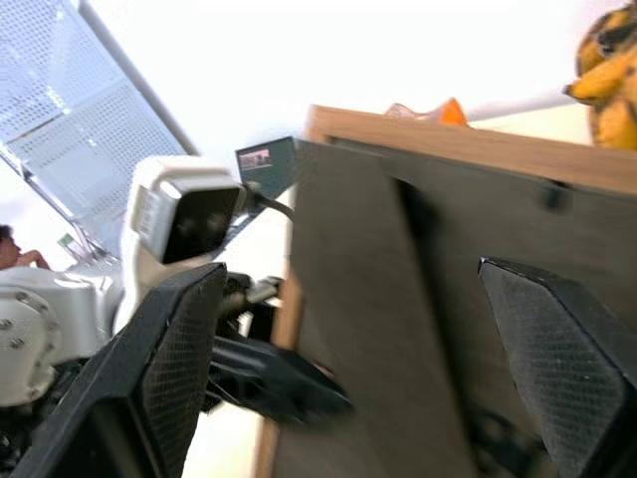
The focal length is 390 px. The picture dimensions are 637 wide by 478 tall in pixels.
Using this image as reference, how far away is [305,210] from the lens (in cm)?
14.6

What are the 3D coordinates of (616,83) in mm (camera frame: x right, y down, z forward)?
(259, -134, 333)

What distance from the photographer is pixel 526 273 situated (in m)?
0.084

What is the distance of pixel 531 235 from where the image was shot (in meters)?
0.107

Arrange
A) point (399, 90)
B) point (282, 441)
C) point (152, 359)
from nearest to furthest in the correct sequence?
point (152, 359), point (282, 441), point (399, 90)

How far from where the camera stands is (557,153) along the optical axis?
4.00 inches

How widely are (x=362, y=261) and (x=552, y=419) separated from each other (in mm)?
72

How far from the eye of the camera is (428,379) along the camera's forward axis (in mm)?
127

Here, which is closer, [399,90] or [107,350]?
[107,350]

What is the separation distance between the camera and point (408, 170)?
12.6 cm

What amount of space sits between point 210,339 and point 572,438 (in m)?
0.073

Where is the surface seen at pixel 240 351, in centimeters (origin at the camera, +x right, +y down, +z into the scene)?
(-3.1, 4.6, 15.8)

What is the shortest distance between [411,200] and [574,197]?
4.5cm

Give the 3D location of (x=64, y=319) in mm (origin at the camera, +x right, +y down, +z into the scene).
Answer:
(-137, 44, 210)

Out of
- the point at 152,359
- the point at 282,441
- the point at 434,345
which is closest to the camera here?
the point at 152,359

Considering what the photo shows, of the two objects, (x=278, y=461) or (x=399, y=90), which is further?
(x=399, y=90)

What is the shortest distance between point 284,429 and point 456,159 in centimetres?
13.0

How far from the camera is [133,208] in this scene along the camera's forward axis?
6.85 inches

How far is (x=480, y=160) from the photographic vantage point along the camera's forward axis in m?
0.112

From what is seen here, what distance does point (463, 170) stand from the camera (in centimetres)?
11.5

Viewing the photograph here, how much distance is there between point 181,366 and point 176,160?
0.131m

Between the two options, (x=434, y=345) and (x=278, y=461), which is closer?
(x=434, y=345)

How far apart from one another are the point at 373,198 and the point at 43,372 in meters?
0.213
